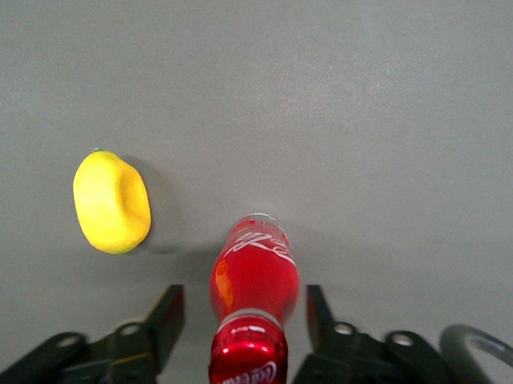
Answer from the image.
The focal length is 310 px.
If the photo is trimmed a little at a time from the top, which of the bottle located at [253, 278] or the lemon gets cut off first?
the lemon
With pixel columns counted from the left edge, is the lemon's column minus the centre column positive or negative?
negative
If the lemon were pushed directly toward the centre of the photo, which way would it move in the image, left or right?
right
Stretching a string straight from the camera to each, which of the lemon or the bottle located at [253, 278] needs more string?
the lemon
